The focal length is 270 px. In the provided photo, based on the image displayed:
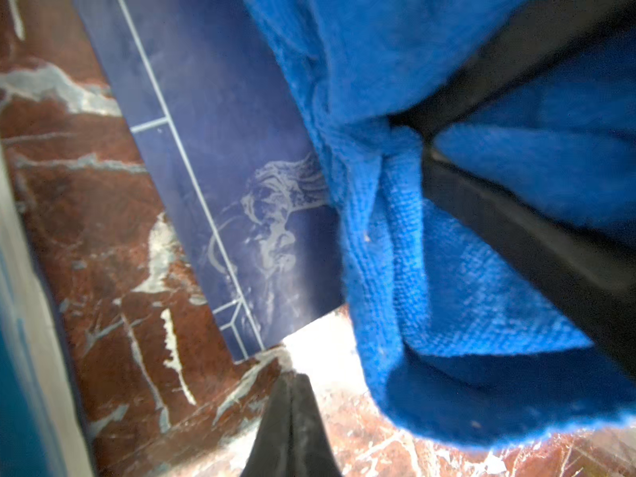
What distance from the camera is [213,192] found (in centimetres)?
7.8

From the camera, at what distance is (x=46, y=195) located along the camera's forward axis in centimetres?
6.1

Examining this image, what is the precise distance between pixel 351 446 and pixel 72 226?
0.128m

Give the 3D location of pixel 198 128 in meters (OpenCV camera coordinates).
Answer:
(-0.035, -0.030, 0.074)

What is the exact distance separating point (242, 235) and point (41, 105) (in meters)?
0.058

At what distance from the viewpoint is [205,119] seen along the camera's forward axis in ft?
0.243

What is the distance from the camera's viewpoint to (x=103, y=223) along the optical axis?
0.067m

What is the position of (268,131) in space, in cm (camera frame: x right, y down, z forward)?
(-1.6, -3.1, 8.2)

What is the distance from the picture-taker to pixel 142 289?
7.3 cm

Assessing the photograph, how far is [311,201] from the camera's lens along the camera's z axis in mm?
92

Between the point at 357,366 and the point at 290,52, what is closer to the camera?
the point at 290,52

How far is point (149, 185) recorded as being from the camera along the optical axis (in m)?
0.071

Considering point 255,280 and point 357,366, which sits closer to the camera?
point 255,280

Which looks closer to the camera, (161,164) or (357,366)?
(161,164)

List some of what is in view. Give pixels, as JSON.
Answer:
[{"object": "cloth", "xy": [448, 289]}]

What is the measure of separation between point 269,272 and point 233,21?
0.070 metres

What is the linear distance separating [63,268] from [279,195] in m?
0.063

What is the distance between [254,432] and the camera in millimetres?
95
